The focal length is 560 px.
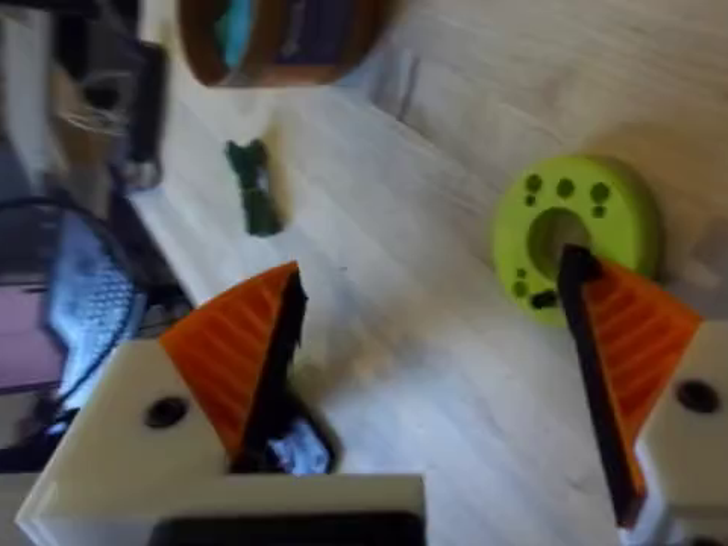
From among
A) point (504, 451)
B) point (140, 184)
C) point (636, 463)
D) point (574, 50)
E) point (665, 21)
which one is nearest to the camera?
point (636, 463)

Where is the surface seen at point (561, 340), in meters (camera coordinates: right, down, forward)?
(0.111, 0.038, 0.304)

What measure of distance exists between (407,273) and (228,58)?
21.4 cm

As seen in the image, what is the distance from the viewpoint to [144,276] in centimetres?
98.2

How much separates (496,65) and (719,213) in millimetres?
158

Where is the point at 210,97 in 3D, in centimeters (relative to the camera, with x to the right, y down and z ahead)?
(-18.0, -20.7, 67.0)

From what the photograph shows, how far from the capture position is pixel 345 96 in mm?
453

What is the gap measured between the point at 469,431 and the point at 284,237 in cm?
27.4

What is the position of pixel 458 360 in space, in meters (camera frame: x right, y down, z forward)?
(0.064, 0.058, 0.368)

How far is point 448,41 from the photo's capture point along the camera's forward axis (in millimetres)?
360

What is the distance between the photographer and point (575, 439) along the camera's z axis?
301mm

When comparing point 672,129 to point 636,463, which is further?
point 672,129

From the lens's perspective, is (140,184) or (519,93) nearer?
(519,93)

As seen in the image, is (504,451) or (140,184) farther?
(140,184)

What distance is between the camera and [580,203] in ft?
0.828

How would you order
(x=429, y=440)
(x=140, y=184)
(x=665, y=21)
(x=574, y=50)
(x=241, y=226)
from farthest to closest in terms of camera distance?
(x=140, y=184), (x=241, y=226), (x=429, y=440), (x=574, y=50), (x=665, y=21)

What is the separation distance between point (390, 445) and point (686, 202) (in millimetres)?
281

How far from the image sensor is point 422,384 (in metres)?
0.399

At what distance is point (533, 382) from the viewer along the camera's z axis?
322mm

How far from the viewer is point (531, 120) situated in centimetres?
31.1

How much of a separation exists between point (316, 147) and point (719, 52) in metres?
0.329

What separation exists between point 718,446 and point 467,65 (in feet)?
0.913

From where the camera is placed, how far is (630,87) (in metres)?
0.262
